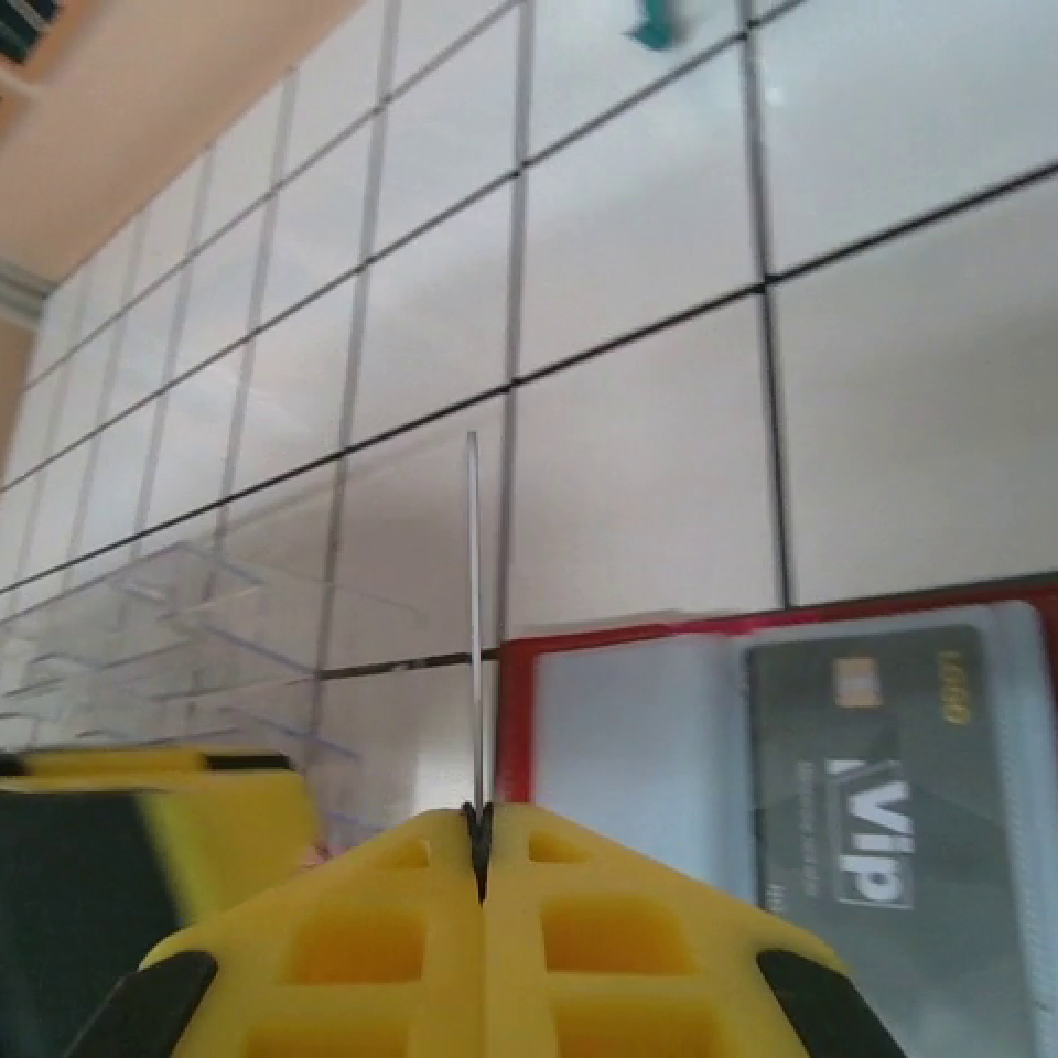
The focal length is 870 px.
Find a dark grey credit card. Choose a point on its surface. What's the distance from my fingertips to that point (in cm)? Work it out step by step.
Where the fingertips would meet: pixel (483, 859), depth ≈ 9.3 cm
Dark grey credit card: pixel (878, 792), depth ≈ 18.8 cm
Forward = object depth - fingertip depth = 18.8 - 9.3 = 9.5 cm
Right of the fingertips ≈ 8.8 cm
Down from the fingertips ≈ 2.1 cm
Straight-line distance = √(forward² + right² + down²) = √(9.5² + 8.8² + 2.1²) = 13.1 cm
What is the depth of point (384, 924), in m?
0.07
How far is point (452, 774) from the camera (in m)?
0.29
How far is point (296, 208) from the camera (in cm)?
49.3
